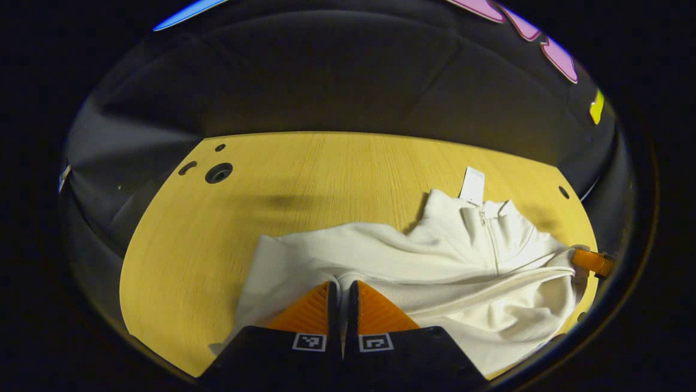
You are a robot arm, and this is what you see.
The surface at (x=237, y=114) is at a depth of 11.5 inches.
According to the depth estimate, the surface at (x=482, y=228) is 8.3 inches from the camera.
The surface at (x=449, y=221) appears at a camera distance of 8.6 inches.
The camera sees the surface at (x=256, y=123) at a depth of 12.5 inches.
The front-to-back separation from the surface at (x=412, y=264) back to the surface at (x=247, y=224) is 1.2 inches.
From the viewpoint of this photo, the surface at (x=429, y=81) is 8.8 inches away.
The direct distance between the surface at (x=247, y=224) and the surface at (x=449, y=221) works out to 10.0 inches.
